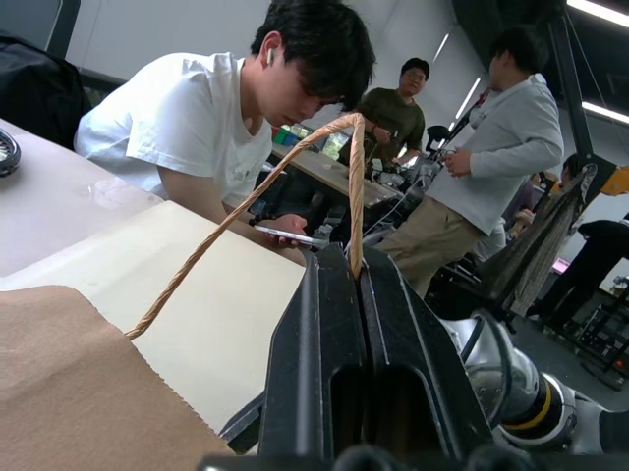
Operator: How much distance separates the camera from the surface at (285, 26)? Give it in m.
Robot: 0.699 meters
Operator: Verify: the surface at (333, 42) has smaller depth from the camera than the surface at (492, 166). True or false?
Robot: true
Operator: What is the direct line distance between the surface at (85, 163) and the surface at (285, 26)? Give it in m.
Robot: 0.422 meters
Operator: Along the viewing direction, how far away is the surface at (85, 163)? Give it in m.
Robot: 0.627 meters
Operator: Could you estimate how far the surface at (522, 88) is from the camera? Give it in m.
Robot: 1.375 meters
